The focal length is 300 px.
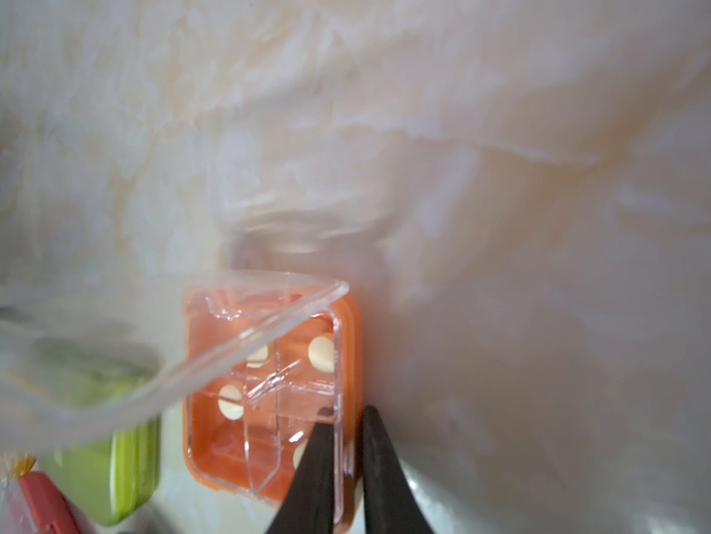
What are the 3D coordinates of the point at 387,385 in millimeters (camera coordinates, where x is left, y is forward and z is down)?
(-11, 101, 37)

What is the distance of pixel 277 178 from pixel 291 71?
37 mm

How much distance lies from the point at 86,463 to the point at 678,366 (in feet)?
0.779

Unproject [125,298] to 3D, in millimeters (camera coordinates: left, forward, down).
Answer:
(129, 166, 16)

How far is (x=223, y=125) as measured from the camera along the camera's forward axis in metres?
0.128

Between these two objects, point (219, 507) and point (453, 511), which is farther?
point (219, 507)

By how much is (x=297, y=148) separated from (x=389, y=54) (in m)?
0.043

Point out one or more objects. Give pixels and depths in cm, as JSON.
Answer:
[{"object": "orange pillbox", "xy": [265, 416], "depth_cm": 10.1}]

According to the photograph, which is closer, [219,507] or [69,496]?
[219,507]

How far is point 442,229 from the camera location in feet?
0.298

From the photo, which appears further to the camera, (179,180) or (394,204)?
(179,180)

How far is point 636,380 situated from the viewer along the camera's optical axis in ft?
0.241

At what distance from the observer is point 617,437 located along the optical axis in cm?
7.6

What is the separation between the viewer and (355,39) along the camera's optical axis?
0.100 metres

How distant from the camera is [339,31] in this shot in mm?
103

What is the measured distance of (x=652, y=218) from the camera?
0.071m

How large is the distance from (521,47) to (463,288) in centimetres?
6.3

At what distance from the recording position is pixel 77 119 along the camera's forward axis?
0.184m
